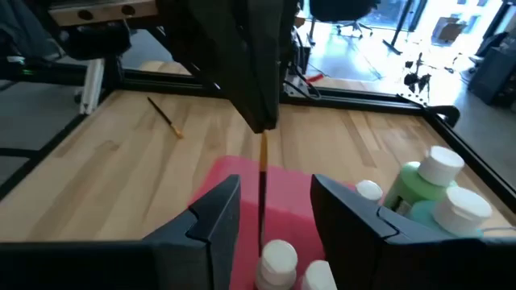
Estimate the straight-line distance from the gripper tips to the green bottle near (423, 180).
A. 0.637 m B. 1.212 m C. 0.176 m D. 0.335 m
C.
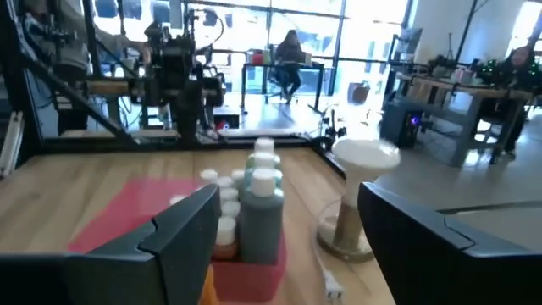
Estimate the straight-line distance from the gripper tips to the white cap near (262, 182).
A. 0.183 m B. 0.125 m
A.
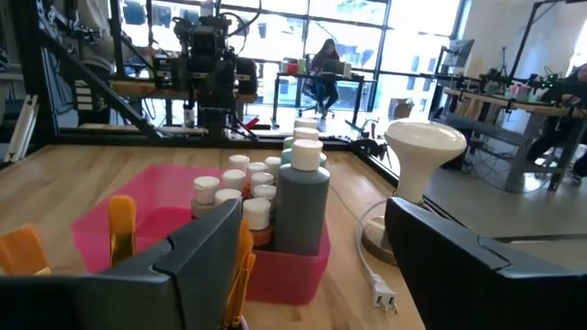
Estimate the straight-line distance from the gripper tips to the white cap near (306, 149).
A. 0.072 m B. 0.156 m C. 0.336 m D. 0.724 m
B.
